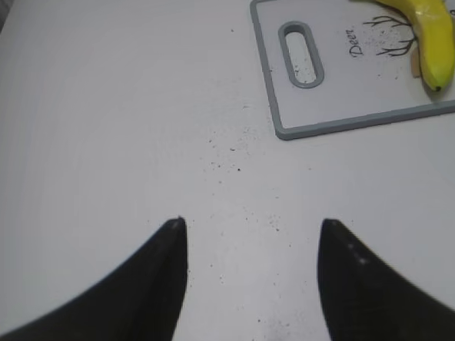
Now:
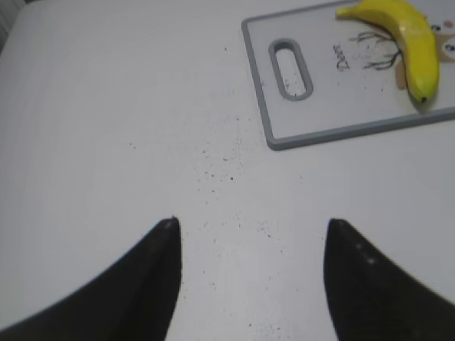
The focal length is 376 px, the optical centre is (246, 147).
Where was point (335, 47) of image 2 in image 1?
[348, 31]
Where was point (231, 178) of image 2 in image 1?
[238, 169]
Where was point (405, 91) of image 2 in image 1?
[419, 79]
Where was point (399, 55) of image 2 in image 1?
[415, 41]
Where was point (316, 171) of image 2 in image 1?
[325, 163]
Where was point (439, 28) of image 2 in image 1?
out of view
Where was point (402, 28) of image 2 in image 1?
[418, 12]
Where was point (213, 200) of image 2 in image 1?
[220, 192]
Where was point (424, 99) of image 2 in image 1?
[439, 88]
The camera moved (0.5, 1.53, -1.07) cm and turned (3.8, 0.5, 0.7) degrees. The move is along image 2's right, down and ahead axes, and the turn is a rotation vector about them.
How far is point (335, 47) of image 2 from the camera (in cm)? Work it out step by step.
In image 1: (348, 31)
Lens distortion: small
Without the rotation = (348, 31) rotated by (-3.8, -0.5, -0.7) degrees = (341, 57)
Shift in y = 57 - 47 = 10 px
Pixels from centre = 57 - 147 = -90 px
Depth = (focal length × move down - pixels from centre × move ahead) / shift = (376 × 1.53 - (-90) × (-1.07)) / 10 = (575.28 - 96.3) / 10 = 478.98 / 10 = 47.9 cm
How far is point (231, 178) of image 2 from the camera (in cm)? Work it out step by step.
In image 1: (238, 169)
Lens distortion: small
Without the rotation = (238, 169) rotated by (-3.8, -0.5, -0.7) degrees = (235, 194)
Shift in y = 194 - 178 = 16 px
Pixels from centre = 194 - 147 = 47 px
Depth = (focal length × move down - pixels from centre × move ahead) / shift = (376 × 1.53 - 47 × (-1.07)) / 16 = (575.28 - (-50.29)) / 16 = 625.57 / 16 = 39.1 cm
